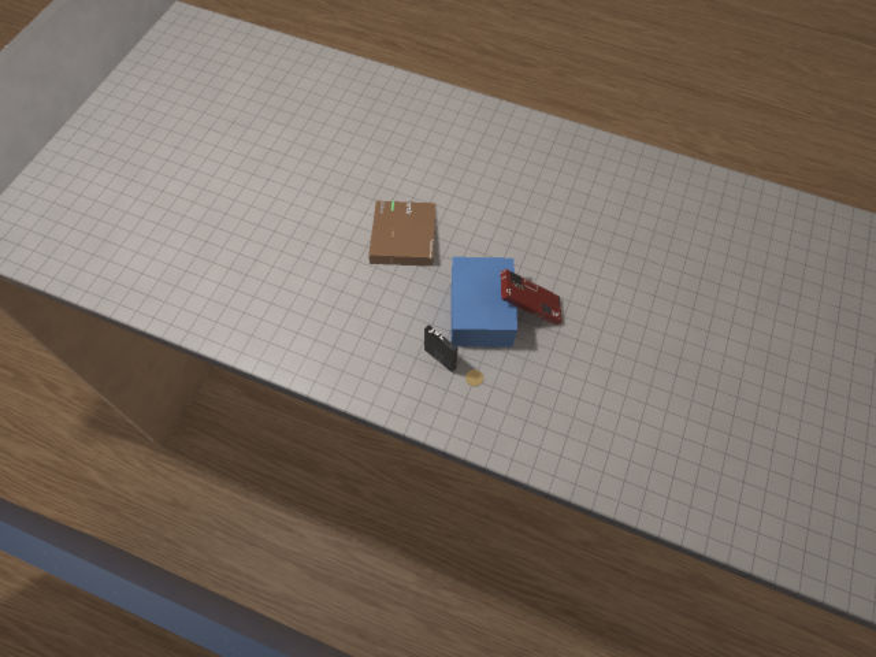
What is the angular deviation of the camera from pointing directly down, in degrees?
Roughly 27°
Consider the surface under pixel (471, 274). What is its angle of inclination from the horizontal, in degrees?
Roughly 0°
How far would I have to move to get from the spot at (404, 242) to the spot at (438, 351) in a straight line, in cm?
Roughly 20 cm
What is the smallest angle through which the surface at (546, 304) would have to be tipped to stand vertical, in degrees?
Roughly 51°
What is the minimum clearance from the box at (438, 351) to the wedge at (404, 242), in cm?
Roughly 13 cm
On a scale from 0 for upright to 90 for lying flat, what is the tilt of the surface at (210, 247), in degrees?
Roughly 90°
